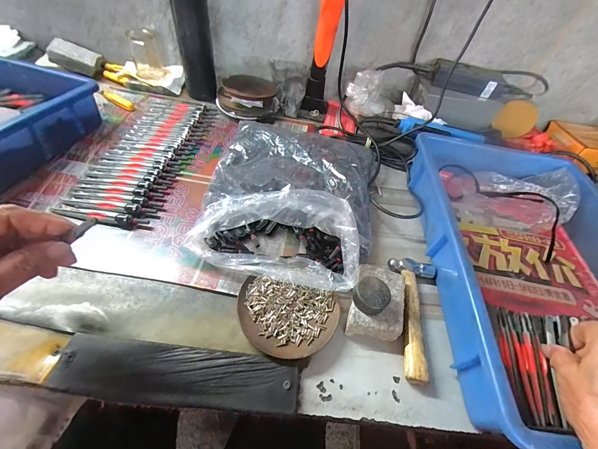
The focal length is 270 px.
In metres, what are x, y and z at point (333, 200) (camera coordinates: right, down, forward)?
(0.042, -0.029, 0.330)

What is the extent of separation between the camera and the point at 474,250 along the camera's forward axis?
16.35 inches

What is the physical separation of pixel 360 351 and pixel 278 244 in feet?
0.555

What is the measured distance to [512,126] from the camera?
550 millimetres

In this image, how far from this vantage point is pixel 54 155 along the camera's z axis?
1.379ft

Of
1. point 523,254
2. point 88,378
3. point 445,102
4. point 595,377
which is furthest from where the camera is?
point 445,102

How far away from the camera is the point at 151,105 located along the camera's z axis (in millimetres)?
547

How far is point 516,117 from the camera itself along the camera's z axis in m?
0.539

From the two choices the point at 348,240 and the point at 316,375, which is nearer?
the point at 316,375

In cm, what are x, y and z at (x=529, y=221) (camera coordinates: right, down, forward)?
(38.6, -0.6, 45.6)

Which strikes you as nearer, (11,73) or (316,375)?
(316,375)

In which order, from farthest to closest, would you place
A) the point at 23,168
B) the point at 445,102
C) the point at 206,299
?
the point at 445,102, the point at 23,168, the point at 206,299

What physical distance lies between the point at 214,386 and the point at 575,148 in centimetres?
80.4

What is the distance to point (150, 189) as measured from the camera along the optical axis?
0.402 meters

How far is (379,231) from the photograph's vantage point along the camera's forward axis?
1.392ft

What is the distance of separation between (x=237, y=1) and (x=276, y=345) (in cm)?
60.9

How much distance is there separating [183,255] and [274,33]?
0.484 m

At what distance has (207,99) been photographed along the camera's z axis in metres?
0.619

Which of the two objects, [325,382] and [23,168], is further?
[23,168]

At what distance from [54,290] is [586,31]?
947mm

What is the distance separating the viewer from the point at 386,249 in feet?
1.322

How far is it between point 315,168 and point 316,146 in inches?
1.92

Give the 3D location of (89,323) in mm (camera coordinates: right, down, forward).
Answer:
(-217, 102, 281)
